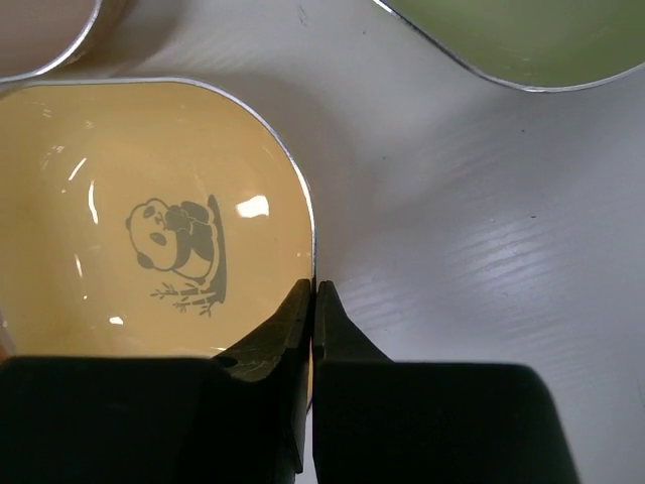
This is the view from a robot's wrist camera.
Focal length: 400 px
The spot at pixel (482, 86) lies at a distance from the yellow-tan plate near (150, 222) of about 15.0 centimetres.
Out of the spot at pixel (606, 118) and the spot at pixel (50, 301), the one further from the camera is the spot at pixel (50, 301).
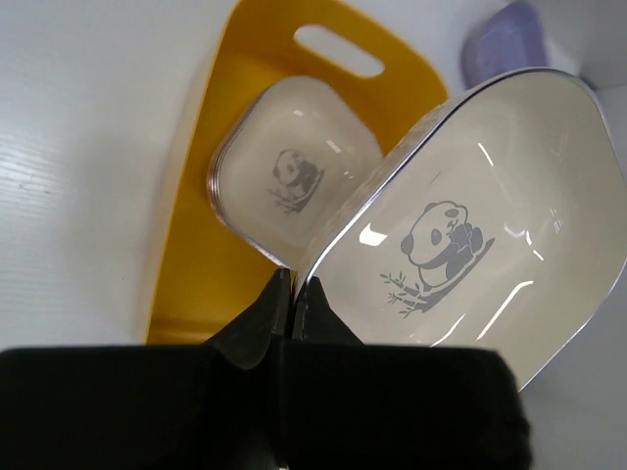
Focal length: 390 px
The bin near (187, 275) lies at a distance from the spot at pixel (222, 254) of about 3.6 centimetres.
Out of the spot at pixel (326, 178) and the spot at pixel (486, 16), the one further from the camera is the spot at pixel (486, 16).
